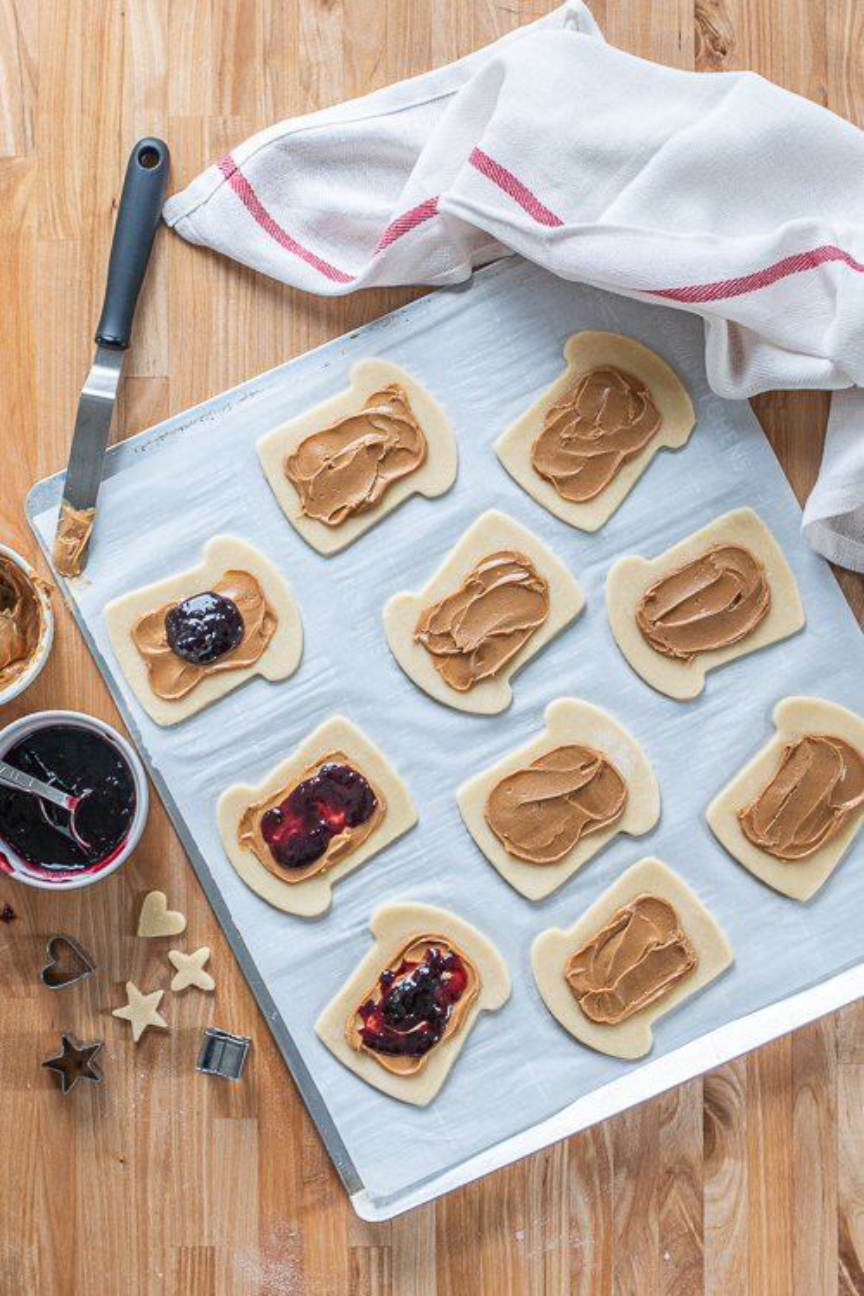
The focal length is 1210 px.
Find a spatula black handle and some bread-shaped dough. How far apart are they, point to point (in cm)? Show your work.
Spatula black handle: at (133, 239), depth ≈ 54.1 cm
Bread-shaped dough: at (450, 581), depth ≈ 55.1 cm
Gap across the image ≈ 20.9 cm
Depth gap = 55.1 − 54.1 = 1.0 cm
Straight-line distance = √(gap across the image² + depth gap²) = √(20.9² + 1.0²) = 20.9 cm
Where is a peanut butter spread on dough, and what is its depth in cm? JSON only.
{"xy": [336, 842], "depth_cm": 54.4}
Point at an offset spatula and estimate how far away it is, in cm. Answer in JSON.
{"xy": [111, 348], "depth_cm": 54.4}
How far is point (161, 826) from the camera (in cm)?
54.7
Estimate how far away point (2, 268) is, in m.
0.554
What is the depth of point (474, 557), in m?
0.552
